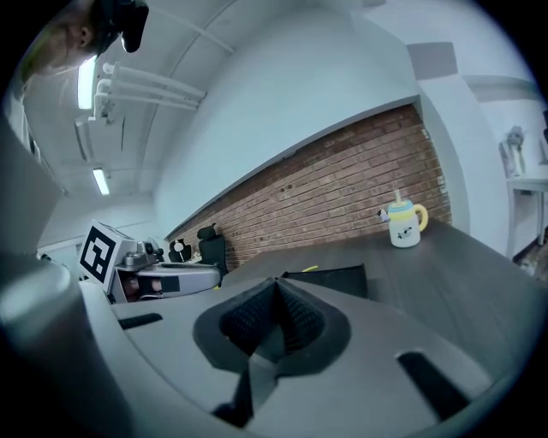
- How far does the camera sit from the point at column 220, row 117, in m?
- 1.060 metres.
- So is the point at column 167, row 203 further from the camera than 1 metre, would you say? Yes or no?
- Yes.
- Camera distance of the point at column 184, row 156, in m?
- 1.561 metres.
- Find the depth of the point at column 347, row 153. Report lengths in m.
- 0.722 metres.
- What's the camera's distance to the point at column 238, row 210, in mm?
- 1322 millimetres.
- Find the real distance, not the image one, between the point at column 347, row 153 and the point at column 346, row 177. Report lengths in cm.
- 15.7 centimetres.
